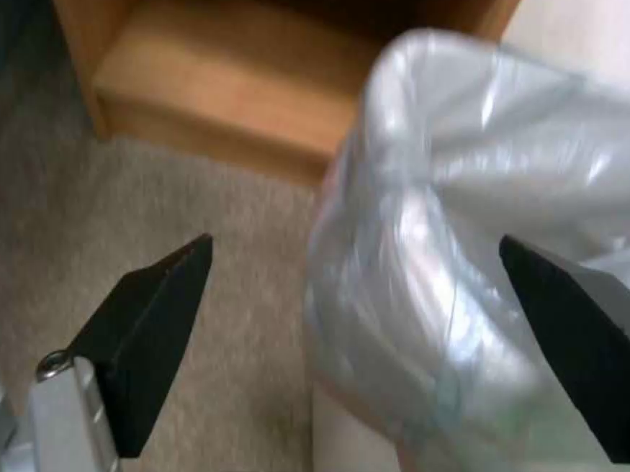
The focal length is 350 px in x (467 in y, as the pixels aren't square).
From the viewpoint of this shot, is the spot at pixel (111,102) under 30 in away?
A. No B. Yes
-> B. Yes
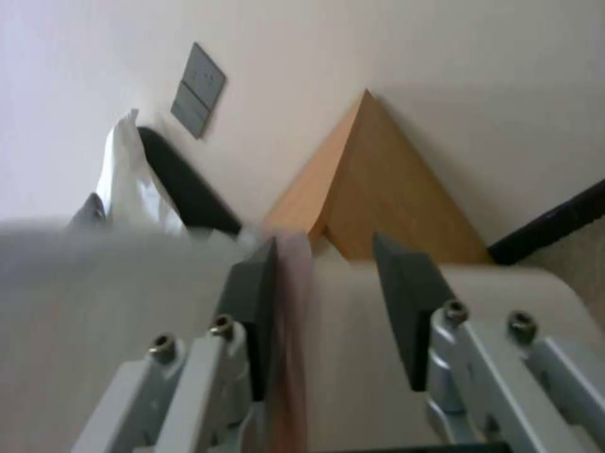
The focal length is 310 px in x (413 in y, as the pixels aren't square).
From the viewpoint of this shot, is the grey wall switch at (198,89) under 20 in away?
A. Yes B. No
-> B. No
